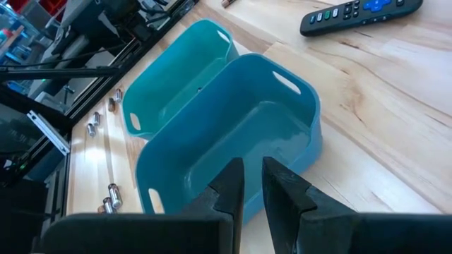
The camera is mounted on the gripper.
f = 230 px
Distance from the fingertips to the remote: 29 cm.
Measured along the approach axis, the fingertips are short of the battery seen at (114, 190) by 25 cm.
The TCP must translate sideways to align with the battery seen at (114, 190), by 22 cm to the left.
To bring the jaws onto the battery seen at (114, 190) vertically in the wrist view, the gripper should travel 19 cm down.
